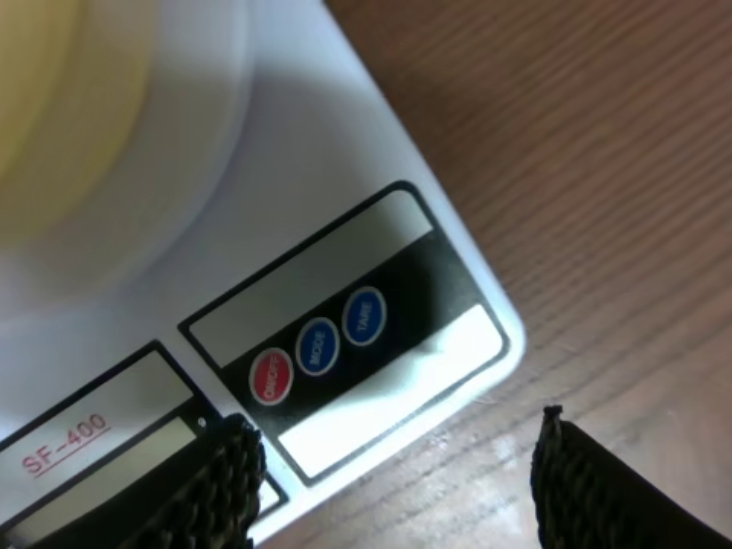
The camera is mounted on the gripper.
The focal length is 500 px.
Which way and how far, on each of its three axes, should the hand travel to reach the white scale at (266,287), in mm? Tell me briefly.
You'd move 33 mm to the left, 16 mm up and 38 mm forward.
